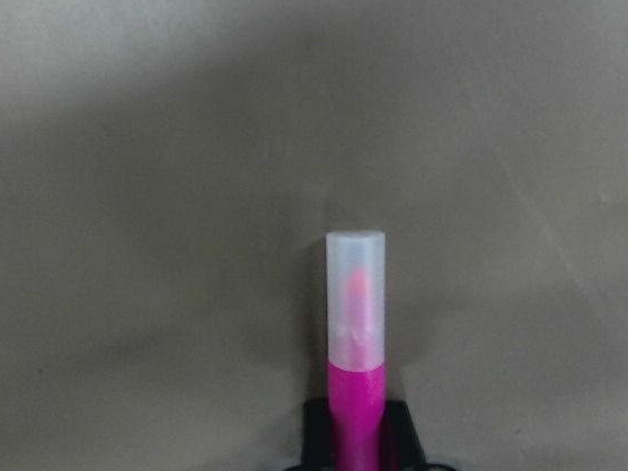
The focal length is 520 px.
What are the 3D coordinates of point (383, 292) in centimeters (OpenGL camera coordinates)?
(1.9, -1.6, -14.4)

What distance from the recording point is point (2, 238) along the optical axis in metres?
0.145

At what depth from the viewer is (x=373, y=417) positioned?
0.463ft

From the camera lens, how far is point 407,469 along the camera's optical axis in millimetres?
120

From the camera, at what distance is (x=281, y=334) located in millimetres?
148

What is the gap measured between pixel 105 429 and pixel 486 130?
13.8 centimetres

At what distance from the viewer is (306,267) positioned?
0.146 metres

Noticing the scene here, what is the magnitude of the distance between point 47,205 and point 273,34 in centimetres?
7.7

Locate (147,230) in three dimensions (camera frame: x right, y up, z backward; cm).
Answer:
(-4.6, 0.1, -14.5)

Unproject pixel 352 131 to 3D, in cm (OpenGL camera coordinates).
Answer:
(1.0, 2.8, -14.1)

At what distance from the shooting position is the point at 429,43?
5.43 inches

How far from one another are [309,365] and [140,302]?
0.051 meters

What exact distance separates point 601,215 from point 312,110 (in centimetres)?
8.4

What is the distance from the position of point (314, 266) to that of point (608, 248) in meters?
0.082

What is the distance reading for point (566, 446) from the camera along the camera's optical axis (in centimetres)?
15.3

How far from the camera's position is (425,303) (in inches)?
5.79

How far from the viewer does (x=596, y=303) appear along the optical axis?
147mm

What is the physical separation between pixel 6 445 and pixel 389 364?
4.56 inches
